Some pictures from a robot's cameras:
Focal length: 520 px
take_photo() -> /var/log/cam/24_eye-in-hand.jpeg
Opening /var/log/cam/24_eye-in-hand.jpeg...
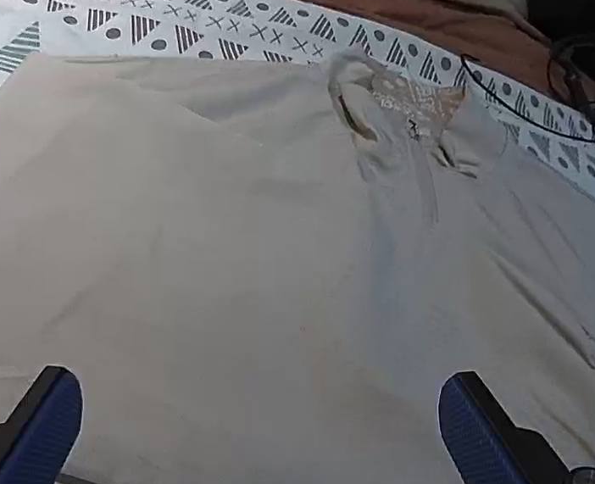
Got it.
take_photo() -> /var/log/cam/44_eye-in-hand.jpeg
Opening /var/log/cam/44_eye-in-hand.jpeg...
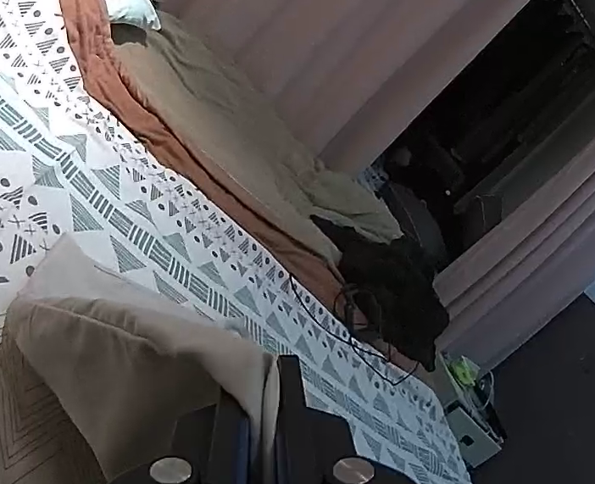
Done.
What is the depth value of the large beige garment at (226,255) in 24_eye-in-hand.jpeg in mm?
277
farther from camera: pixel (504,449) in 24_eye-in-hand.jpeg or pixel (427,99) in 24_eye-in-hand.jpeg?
pixel (427,99) in 24_eye-in-hand.jpeg
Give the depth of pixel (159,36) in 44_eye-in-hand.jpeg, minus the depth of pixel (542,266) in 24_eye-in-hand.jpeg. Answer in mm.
936
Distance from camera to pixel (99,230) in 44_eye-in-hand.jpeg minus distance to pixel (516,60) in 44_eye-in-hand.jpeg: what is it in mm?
-1566
